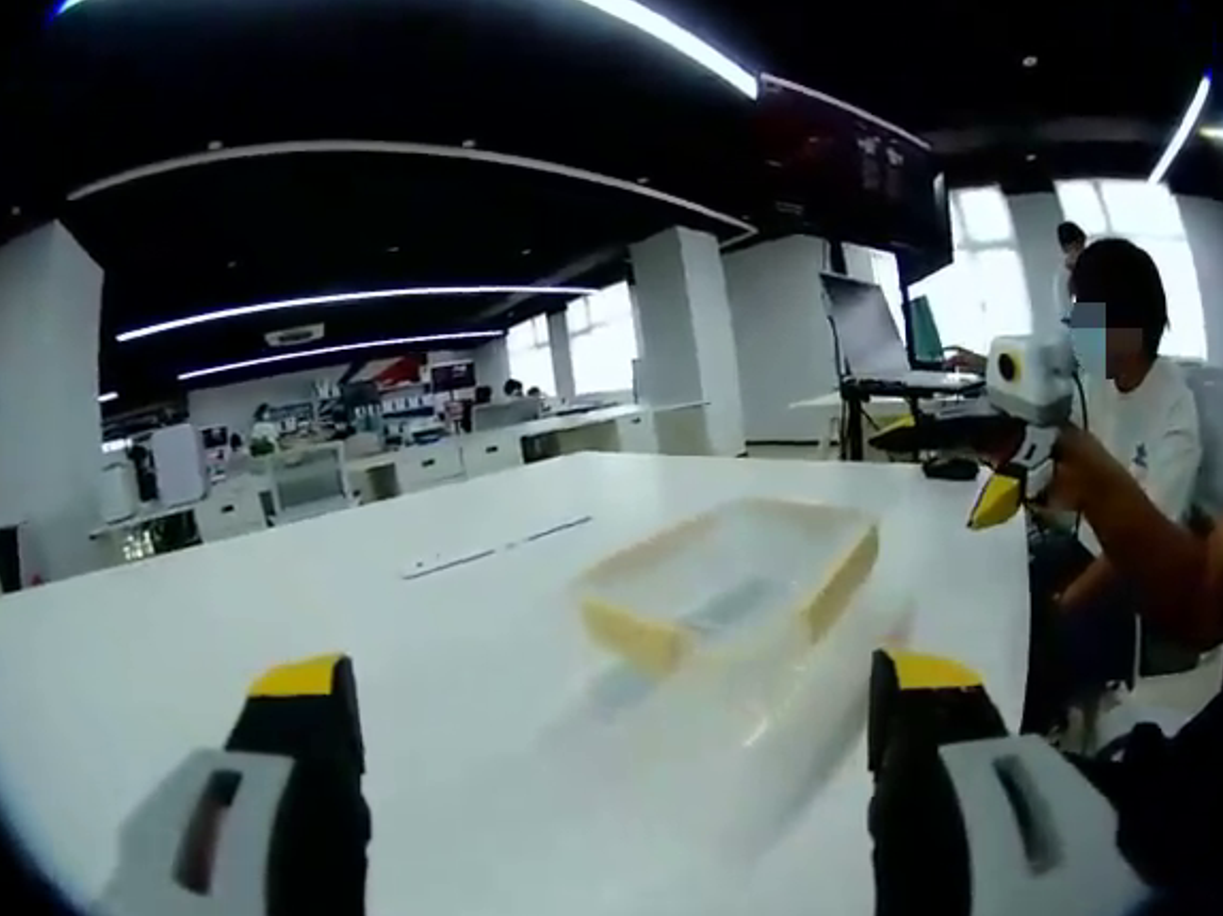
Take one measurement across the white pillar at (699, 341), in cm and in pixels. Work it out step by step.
Real span ≈ 104.3 cm
Edges: (639, 348), (734, 338)
Apparent span = √((734 - 639)² + (348 - 338)²) = 96 px
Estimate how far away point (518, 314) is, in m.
6.03
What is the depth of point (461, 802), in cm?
16.6
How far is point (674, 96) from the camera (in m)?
2.28
